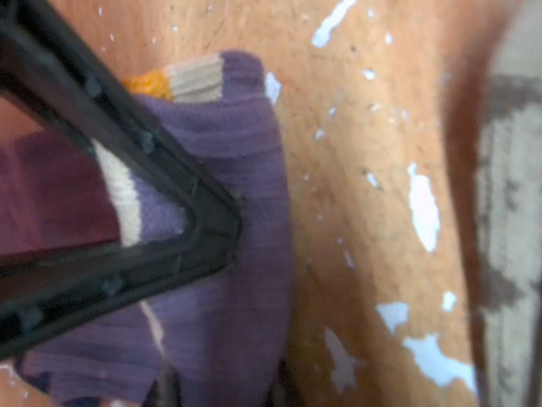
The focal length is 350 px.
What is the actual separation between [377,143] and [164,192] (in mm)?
49

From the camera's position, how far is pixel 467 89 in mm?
75

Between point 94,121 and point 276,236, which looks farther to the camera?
point 276,236

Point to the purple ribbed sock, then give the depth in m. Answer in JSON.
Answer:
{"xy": [231, 176], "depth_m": 0.089}

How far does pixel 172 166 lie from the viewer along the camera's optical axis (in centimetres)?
7.1

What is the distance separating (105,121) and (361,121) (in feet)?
0.187

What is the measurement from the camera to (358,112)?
0.279 feet

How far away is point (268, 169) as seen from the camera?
0.301ft

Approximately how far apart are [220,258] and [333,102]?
4.5 cm

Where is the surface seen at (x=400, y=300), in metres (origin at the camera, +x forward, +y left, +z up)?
(0.086, -0.028, -0.020)

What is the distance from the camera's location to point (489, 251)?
0.231 feet

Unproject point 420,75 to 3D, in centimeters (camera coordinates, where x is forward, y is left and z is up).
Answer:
(7.9, -3.1, 2.6)

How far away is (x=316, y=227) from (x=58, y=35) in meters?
0.069

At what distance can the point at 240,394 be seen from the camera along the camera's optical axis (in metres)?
0.081

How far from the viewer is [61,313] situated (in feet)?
0.180

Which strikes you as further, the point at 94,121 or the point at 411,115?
the point at 411,115

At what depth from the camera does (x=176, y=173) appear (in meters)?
0.072
